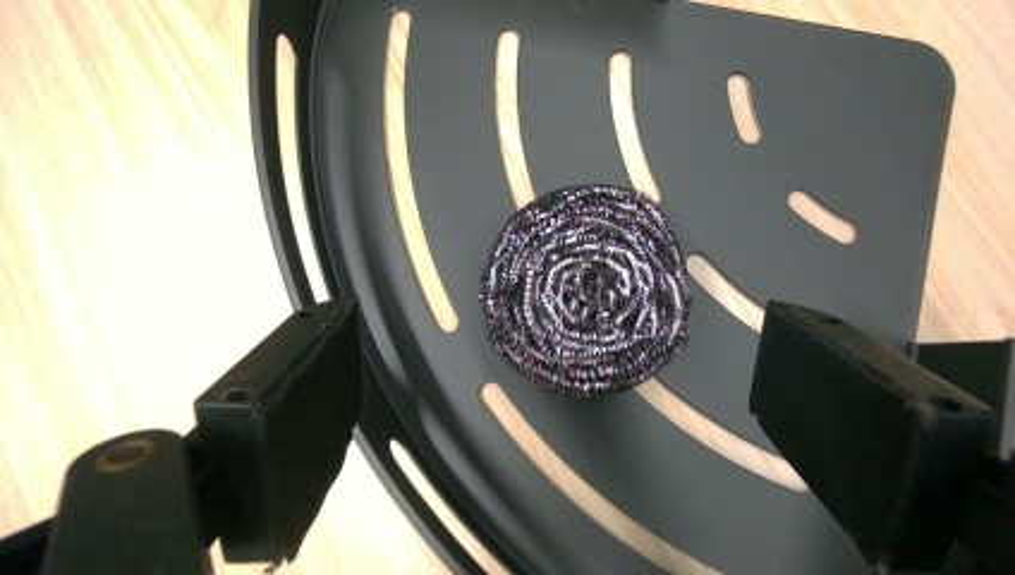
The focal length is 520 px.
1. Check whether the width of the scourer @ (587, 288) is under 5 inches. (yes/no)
Yes
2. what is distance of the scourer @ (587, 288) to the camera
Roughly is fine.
That's 14 centimetres.
